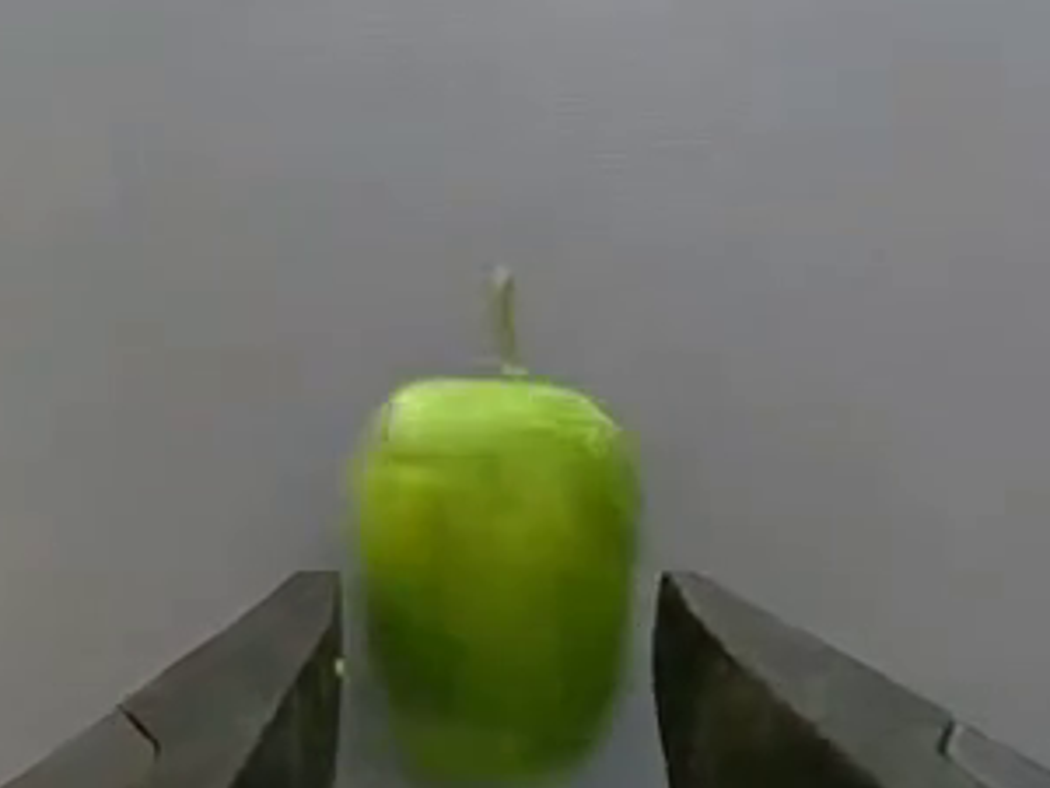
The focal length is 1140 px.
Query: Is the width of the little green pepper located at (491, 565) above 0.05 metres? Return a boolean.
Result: false
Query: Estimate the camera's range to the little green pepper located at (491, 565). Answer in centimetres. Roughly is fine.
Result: 11 centimetres
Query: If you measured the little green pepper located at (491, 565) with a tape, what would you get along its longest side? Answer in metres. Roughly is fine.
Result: 0.06 metres
